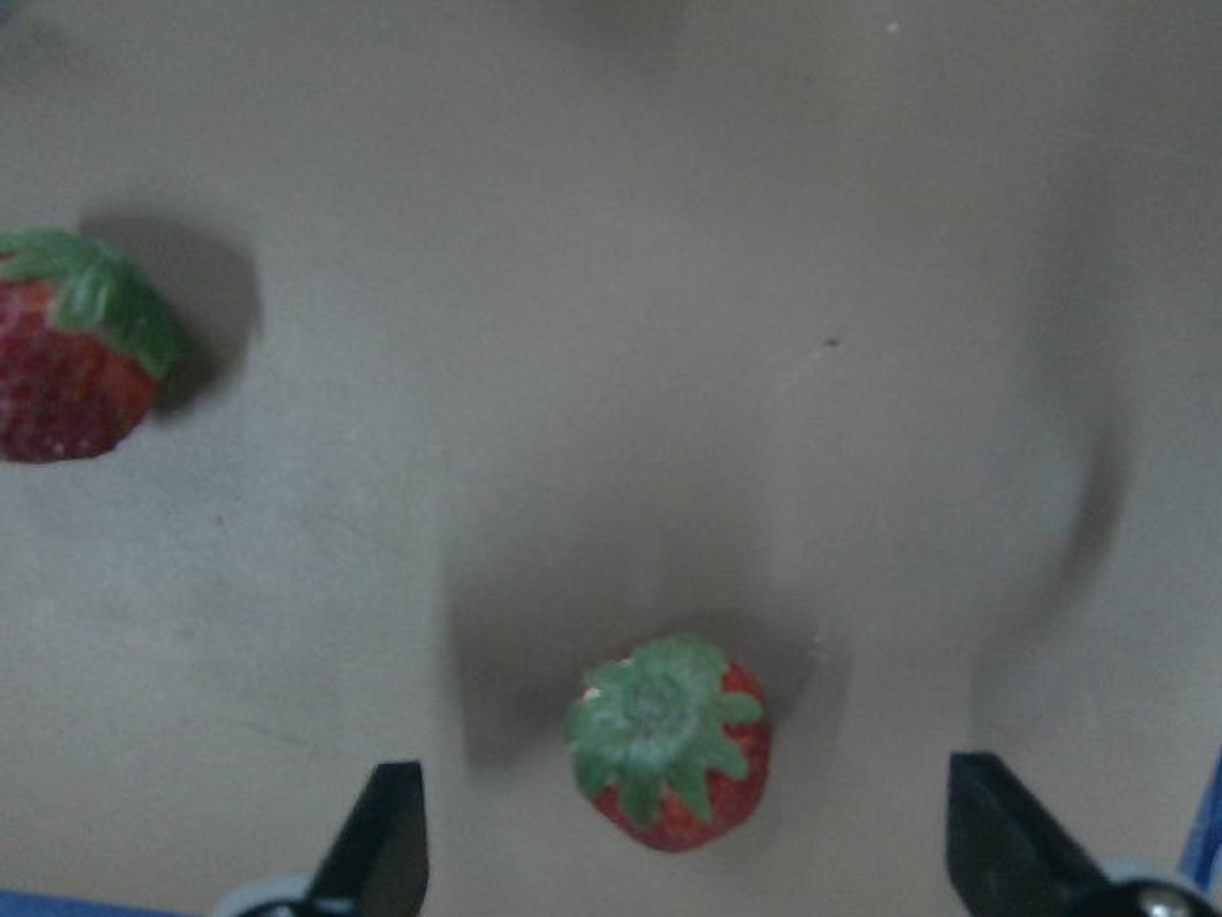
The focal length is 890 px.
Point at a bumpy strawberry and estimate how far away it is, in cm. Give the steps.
Location: (669, 726)
Edge pixels: (652, 643), (690, 849)
Apparent size = √((690 - 652)² + (849 - 643)²) = 209 px
True size ≈ 3.3 cm
Distance from the camera = focal length · true size / apparent size = 890 · 3.3 / 209 = 14.1 cm
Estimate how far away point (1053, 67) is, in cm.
13.4
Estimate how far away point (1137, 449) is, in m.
0.147
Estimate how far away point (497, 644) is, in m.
0.154
